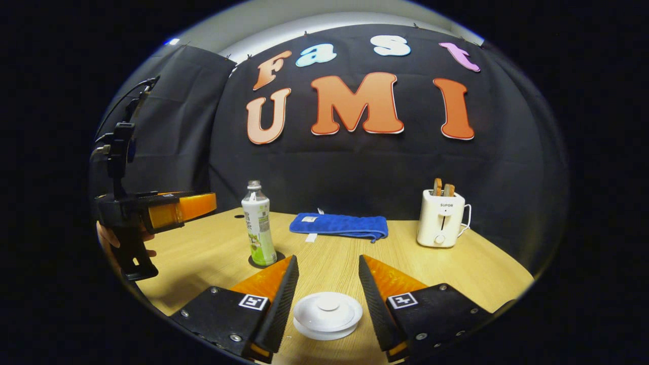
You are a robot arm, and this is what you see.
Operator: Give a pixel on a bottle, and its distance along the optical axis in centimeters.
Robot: (259, 228), 30.1 centimetres
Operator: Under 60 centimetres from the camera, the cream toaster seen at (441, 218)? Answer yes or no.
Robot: yes
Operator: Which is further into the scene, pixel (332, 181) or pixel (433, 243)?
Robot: Of the pair pixel (332, 181) and pixel (433, 243), the one farther out is pixel (332, 181).
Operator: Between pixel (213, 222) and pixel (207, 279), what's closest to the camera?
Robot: Of pixel (213, 222) and pixel (207, 279), the camera is closer to pixel (207, 279).
